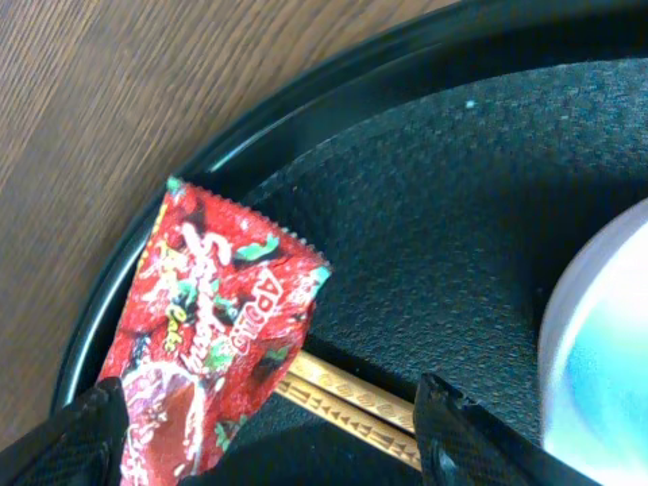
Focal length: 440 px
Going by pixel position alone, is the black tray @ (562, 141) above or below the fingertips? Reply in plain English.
The black tray @ (562, 141) appears above the fingertips in the photo.
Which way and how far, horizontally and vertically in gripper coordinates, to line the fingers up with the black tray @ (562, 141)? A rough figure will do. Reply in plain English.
The sideways and vertical offset from the gripper's axis to the black tray @ (562, 141) is 81 mm right and 45 mm up.
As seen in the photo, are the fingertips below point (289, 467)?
No.
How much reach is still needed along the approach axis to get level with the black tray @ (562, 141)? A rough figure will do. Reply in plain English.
Along where the gripper points, the separation between its tips and the black tray @ (562, 141) is 51 mm.
